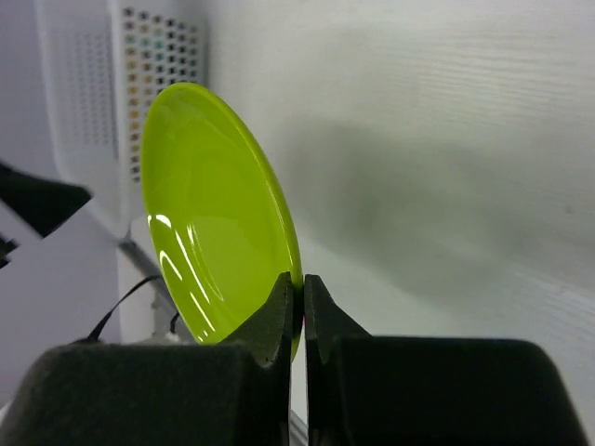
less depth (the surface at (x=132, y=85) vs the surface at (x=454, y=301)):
the surface at (x=454, y=301)
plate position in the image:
(x=208, y=223)
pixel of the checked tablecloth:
not in this picture
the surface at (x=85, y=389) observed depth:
1.3 in
